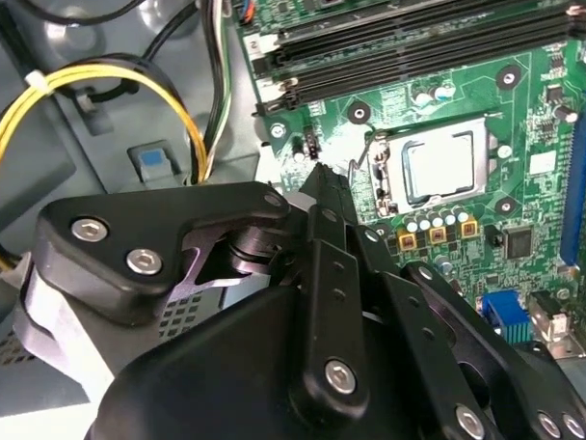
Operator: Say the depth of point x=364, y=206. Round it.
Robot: 9 inches.
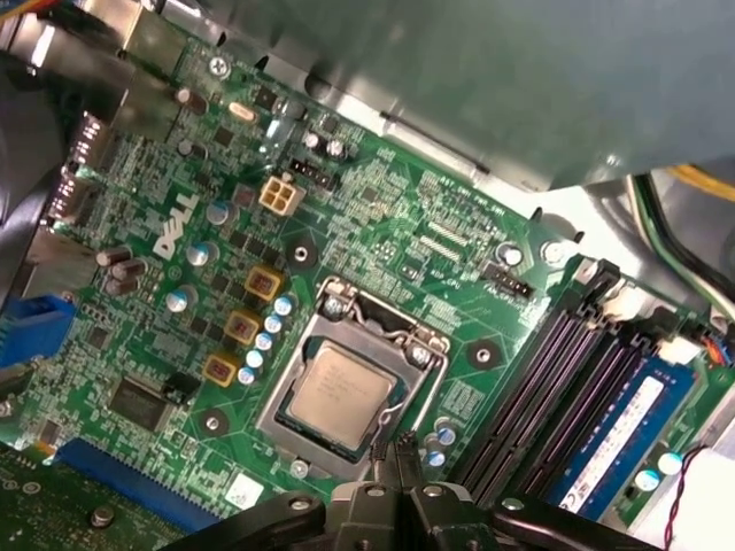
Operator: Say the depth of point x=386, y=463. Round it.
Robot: 5 inches.
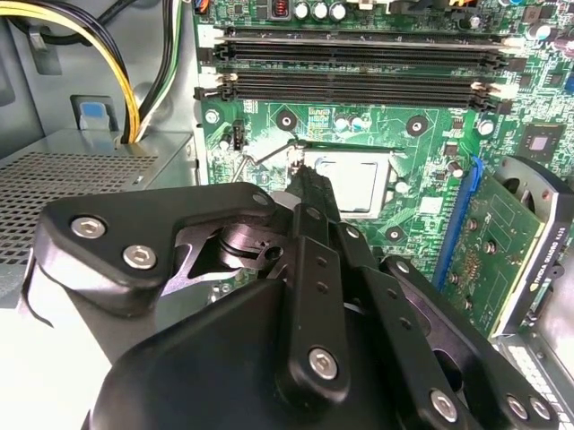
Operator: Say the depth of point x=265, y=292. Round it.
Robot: 3 inches.
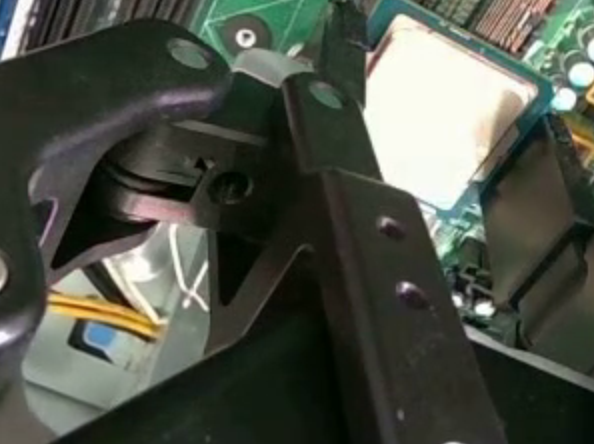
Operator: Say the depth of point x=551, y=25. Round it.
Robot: 7 inches.
